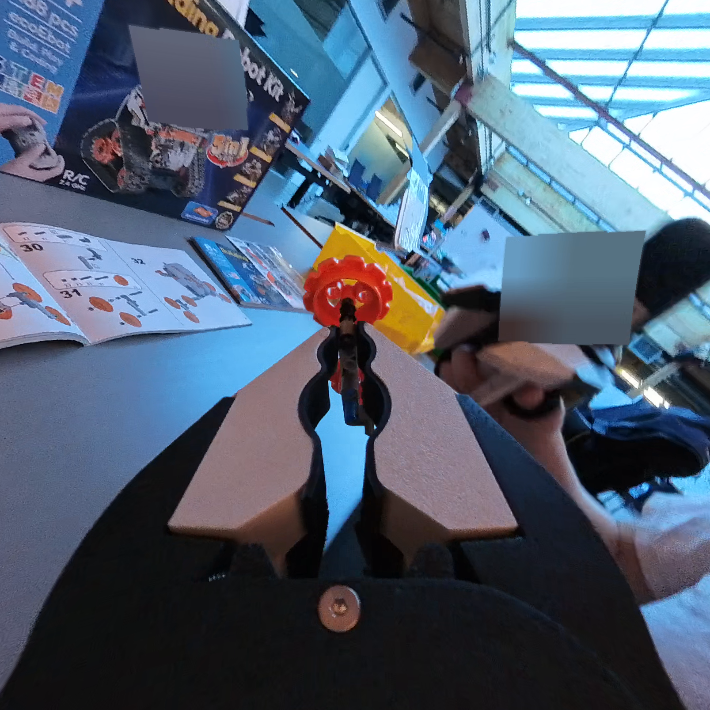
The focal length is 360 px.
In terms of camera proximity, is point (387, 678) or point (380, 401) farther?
point (380, 401)

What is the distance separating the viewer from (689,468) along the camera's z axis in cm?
98.7

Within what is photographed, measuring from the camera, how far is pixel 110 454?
197mm

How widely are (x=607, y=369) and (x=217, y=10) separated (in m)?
0.451

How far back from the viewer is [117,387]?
232 millimetres

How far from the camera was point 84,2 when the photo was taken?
10.60 inches

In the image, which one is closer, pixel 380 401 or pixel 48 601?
pixel 48 601

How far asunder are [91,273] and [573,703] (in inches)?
13.83

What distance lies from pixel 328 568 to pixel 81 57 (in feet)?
1.423

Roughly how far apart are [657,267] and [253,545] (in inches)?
10.89

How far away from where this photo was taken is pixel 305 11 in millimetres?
4488

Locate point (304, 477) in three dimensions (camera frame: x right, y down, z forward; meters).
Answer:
(-0.011, 0.025, 0.073)

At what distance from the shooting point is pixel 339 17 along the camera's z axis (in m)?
4.876

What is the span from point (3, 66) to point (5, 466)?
30.0 cm

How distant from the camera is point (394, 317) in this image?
0.675m

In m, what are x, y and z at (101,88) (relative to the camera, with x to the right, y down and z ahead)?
(-0.223, -0.234, 0.313)

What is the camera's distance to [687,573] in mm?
298

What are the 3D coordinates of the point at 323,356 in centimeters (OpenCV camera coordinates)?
(-1.0, 0.1, 11.5)

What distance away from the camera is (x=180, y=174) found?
1.404 ft

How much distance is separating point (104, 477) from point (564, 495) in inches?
8.38

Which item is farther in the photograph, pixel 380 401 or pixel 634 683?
pixel 380 401
